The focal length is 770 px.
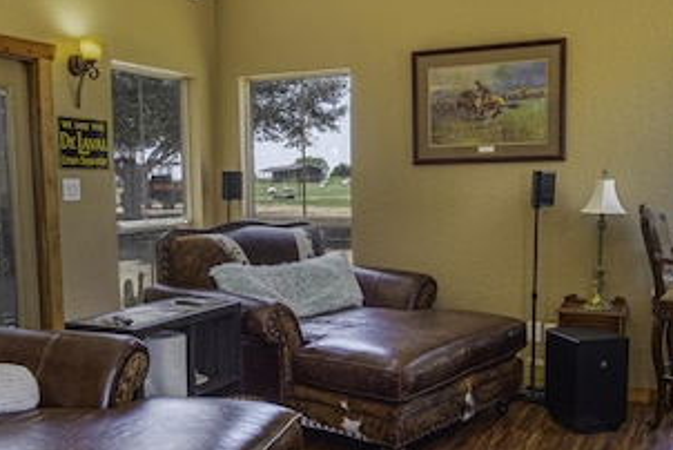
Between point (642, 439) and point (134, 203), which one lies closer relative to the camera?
point (642, 439)

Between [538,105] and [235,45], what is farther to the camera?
[235,45]

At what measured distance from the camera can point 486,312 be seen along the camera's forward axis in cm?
444

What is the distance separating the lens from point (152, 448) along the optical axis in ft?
6.69

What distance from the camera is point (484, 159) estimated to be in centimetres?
461

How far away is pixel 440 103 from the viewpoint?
4712 mm

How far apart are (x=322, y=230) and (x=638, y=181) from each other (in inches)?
74.5

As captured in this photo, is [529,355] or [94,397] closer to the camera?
[94,397]

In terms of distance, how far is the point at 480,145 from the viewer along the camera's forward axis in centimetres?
462

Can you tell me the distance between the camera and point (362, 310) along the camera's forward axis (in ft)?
13.8

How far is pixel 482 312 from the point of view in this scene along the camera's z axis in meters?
4.29

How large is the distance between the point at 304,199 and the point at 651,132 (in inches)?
88.0

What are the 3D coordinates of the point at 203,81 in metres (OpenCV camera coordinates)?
(-0.90, -0.97, 5.32)

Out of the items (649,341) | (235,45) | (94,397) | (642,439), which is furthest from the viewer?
(235,45)

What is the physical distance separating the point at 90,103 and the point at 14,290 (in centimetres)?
113

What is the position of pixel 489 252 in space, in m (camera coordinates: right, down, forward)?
(0.92, 0.17, 4.64)

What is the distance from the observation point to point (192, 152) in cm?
531

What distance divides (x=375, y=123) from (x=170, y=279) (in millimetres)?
1700

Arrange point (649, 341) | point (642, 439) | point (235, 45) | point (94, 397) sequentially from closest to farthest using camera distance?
point (94, 397), point (642, 439), point (649, 341), point (235, 45)

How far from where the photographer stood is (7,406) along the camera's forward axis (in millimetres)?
2456

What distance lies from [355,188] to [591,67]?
5.25 ft

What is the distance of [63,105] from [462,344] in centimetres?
249

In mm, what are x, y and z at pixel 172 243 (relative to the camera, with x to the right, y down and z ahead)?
(-858, 105, 4065)
